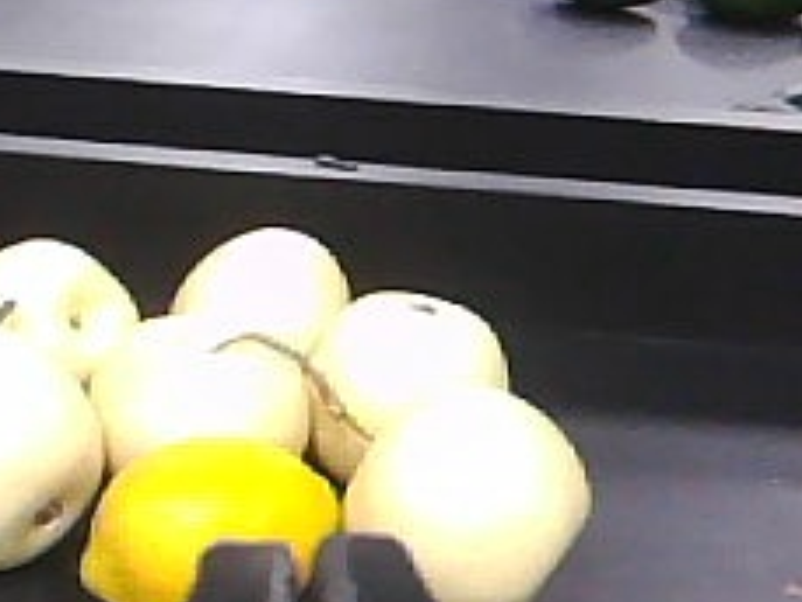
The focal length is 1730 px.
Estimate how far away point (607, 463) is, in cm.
72.0
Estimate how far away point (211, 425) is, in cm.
62.5
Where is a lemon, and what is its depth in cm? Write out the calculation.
Pixel: (204, 491)
Edge pixels: (82, 570), (316, 475)
Size in the image = √((316 - 82)² + (570 - 475)²) = 253 px
Actual size ≈ 8.5 cm
Distance from the camera = focal length × actual size / size in the image = 1730 × 8.5 / 253 = 58.1 cm
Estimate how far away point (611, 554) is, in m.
0.66
